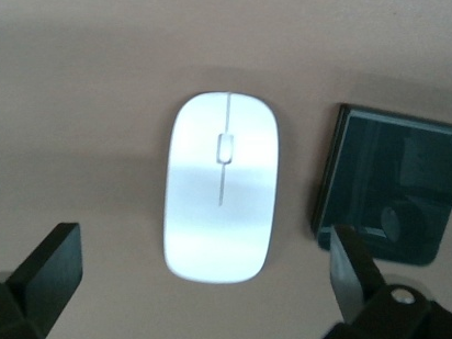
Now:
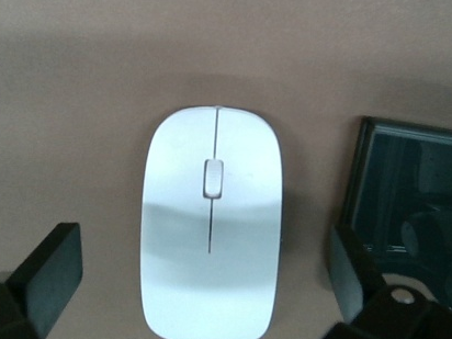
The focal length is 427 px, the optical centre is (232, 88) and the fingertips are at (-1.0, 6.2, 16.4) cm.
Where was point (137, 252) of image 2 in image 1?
[162, 206]
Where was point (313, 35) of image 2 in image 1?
[305, 38]
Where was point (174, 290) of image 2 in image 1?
[191, 236]
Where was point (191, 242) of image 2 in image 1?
[207, 198]
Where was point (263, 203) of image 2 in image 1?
[263, 169]
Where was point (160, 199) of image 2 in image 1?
[183, 164]
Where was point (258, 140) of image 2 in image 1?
[260, 120]
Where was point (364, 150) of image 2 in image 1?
[341, 130]
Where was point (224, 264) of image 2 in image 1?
[231, 217]
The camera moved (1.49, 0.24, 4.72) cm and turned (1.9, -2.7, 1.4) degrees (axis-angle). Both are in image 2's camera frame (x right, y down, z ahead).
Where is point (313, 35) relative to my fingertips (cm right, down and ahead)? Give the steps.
In image 1: (305, 38)
Lens distortion: small
Corrected for the turn = (305, 38) rotated by (-1.9, 2.7, -1.4) degrees = (325, 50)
Shift in y = 50 - 35 = 15 px
Pixels from centre = 50 - 88 = -38 px
Depth = (focal length · move down - pixels from centre · move ahead) / shift = (427 · 0.24 - (-38) · 4.72) / 15 = (102.48 - (-179.36)) / 15 = 281.84 / 15 = 18.8 cm
Right of the camera = (x - centre x) · depth / focal length = (313 - 232) · 18.8 / 427 = 3.6 cm
Down from the camera = (y - centre y) · depth / focal length = (35 - 88) · 18.8 / 427 = -2.3 cm
From the fingertips = (right, down, depth) - fingertips = (3.6, -2.3, 18.8) - (-1.0, 6.2, 16.4) = (4.6, -8.5, 2.4) cm
If I closed now, would that point be between the fingertips? no
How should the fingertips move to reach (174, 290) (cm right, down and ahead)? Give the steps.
In image 1: (191, 236)
Lens distortion: small
Corrected for the turn = (191, 236) rotated by (-1.9, 2.7, -1.4) degrees = (215, 252)
Shift in x = 215 - 174 = 41 px
Pixels from centre = 215 - 232 = -17 px
Depth = (focal length · move right - pixels from centre · move ahead) / shift = (427 · 1.49 - (-17) · 4.72) / 41 = (636.23 - (-80.24)) / 41 = 716.47 / 41 = 17.5 cm
Right of the camera = (x - centre x) · depth / focal length = (174 - 232) · 17.5 / 427 = -2.4 cm
Down from the camera = (y - centre y) · depth / focal length = (290 - 88) · 17.5 / 427 = 8.3 cm
From the fingertips = (right, down, depth) - fingertips = (-2.4, 8.3, 17.5) - (-1.0, 6.2, 16.4) = (-1.4, 2.1, 1.1) cm
If I closed now, would that point be between the fingertips? no
